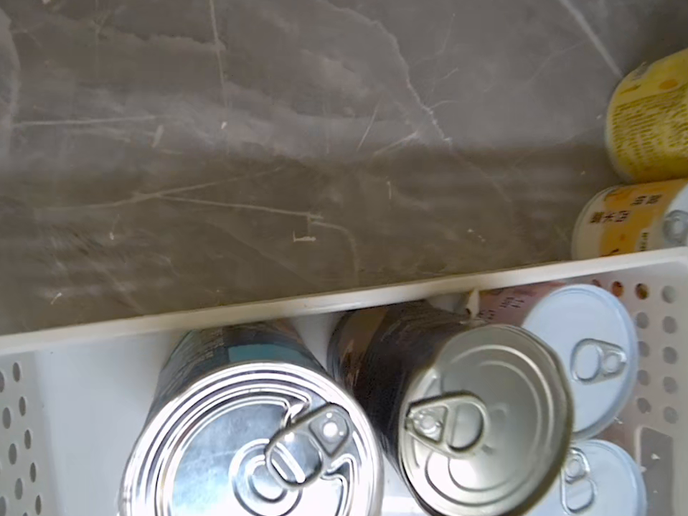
Operator: How far away from the viewer does the surface at column 278, row 256 sit? Use a full sentence.
Robot: The estimated depth of the surface at column 278, row 256 from the camera is 26.5 centimetres.
Operator: How far away from the viewer does the surface at column 529, row 292 sit? Use a full sentence.
Robot: The estimated depth of the surface at column 529, row 292 from the camera is 24.9 centimetres.
Operator: How far away from the viewer does the surface at column 616, row 16 sit? Use a full sentence.
Robot: The estimated depth of the surface at column 616, row 16 from the camera is 32.4 centimetres.
